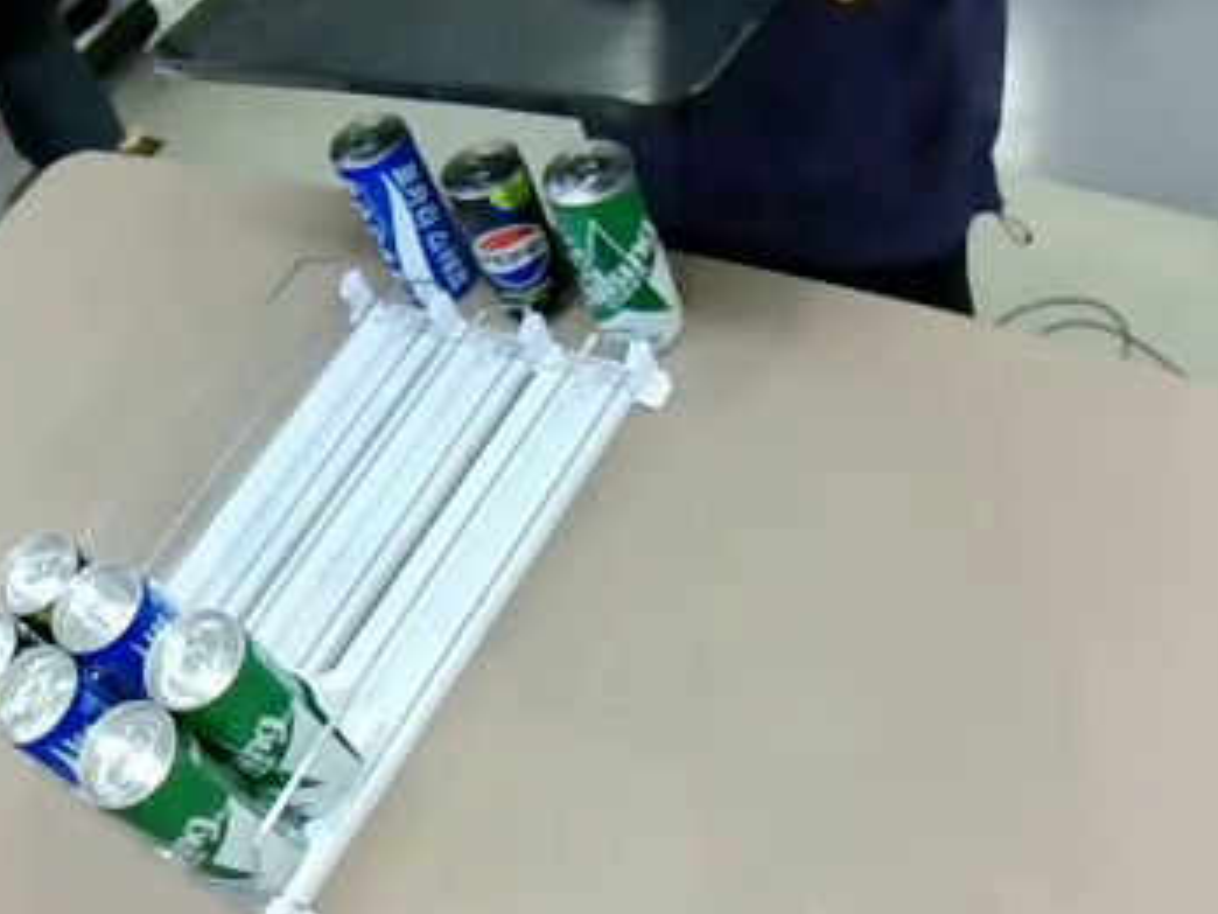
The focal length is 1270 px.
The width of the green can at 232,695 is 2.0 inches.
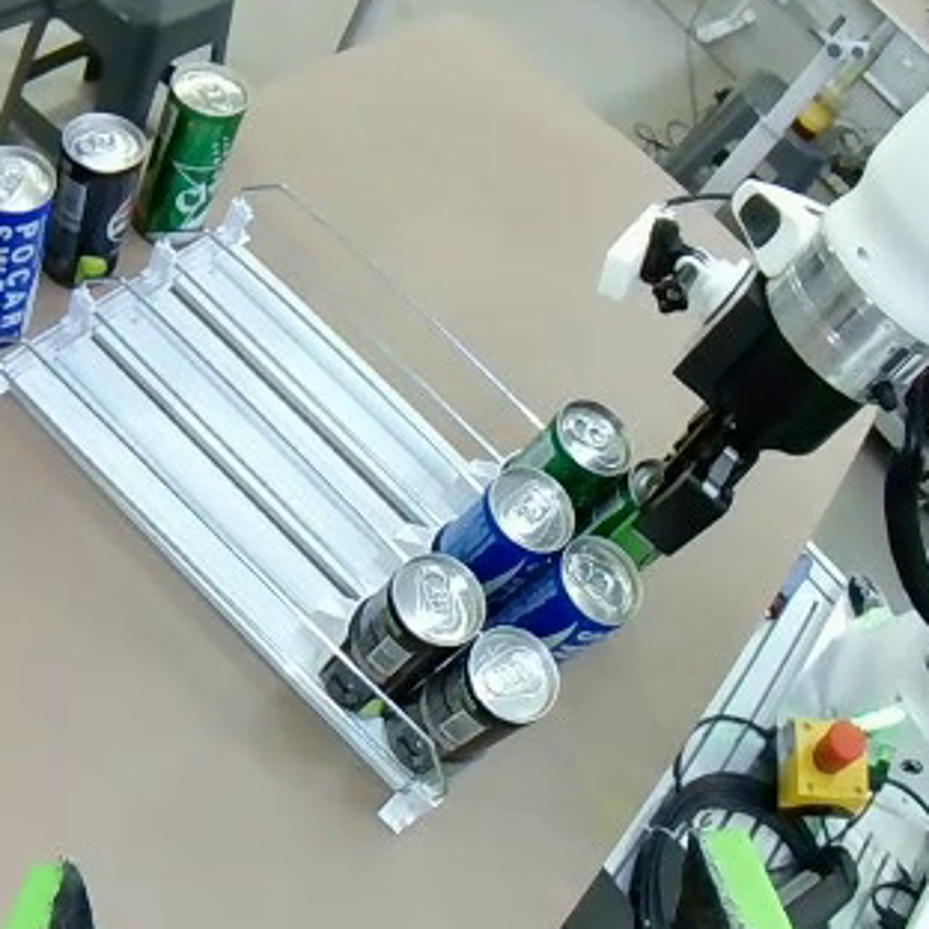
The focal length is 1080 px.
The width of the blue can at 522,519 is 2.6 inches.
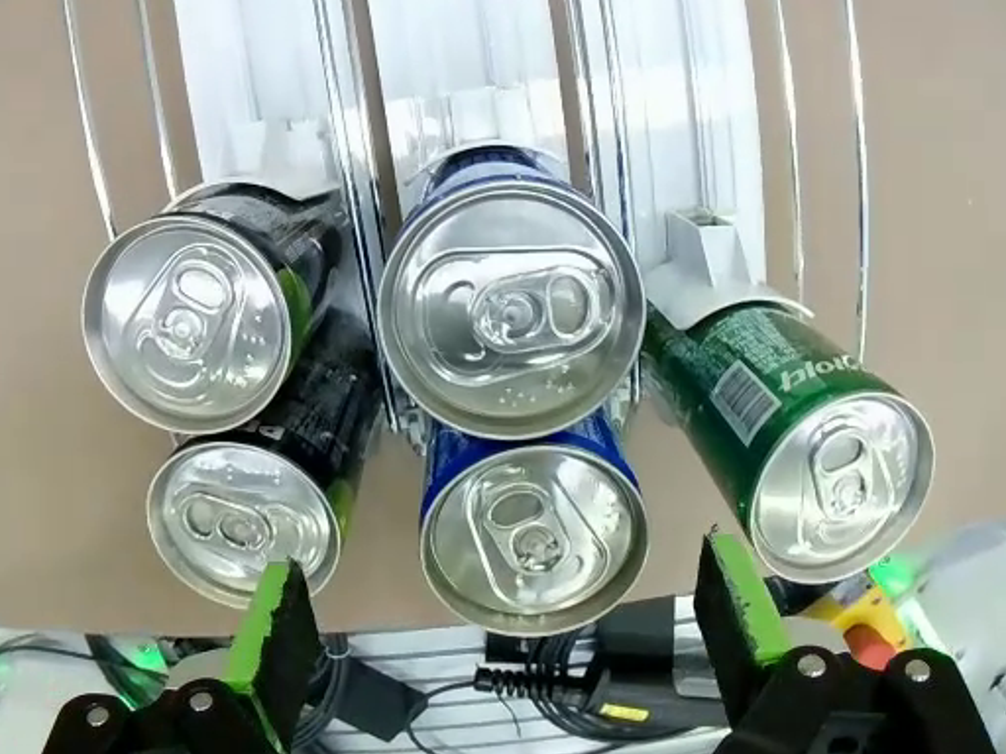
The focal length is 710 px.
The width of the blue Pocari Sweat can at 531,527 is 1.9 inches.
